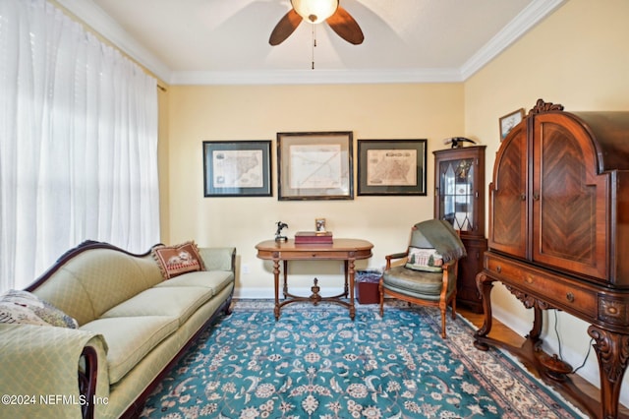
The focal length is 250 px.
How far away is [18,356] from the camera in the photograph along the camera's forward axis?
3.26 feet

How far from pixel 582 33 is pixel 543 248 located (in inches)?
63.7

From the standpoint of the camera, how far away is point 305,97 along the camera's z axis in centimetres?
317

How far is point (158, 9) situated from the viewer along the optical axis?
2.05 metres

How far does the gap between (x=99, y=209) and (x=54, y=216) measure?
386mm

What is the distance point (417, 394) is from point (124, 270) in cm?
239

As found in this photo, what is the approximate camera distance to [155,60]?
2805 mm

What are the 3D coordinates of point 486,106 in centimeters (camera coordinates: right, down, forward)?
(193, -115, 278)

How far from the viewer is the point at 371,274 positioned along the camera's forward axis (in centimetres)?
310

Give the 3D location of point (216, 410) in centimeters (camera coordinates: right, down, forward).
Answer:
(-59, 122, 151)

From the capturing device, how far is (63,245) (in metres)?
1.78

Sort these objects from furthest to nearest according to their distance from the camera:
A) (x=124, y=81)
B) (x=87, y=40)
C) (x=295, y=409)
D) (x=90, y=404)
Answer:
(x=124, y=81) → (x=87, y=40) → (x=295, y=409) → (x=90, y=404)

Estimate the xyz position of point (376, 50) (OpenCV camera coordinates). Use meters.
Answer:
(0.67, -1.70, 2.65)

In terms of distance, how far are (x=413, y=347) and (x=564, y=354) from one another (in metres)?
1.11

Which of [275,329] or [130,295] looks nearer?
[130,295]

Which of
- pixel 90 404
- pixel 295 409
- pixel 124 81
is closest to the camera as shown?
pixel 90 404

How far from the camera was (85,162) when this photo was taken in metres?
1.94

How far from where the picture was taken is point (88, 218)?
1995mm

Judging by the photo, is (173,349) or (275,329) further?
(275,329)

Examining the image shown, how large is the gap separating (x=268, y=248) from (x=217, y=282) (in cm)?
58

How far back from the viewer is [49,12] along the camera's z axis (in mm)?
1679

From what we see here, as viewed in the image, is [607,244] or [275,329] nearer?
[607,244]

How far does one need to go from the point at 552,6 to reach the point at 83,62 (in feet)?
12.1
